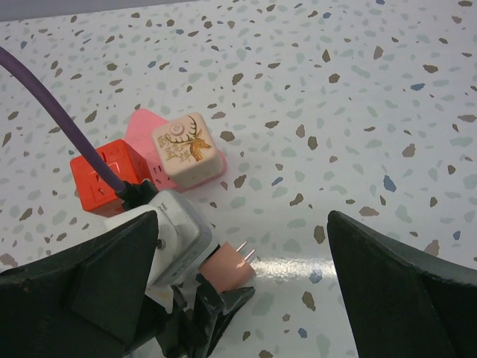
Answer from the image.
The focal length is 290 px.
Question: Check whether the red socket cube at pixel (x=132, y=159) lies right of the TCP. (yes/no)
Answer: No.

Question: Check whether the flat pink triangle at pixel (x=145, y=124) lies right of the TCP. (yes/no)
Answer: No.

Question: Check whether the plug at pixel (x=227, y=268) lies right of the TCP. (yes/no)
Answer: No.

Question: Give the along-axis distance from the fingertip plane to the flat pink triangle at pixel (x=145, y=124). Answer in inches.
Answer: Approximately 8.1 inches.

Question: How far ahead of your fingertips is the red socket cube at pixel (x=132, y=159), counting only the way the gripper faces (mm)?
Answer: Approximately 125 millimeters.

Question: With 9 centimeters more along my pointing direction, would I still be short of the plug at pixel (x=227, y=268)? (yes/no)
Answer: No.

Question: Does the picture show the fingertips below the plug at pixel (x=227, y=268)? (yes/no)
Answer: No.

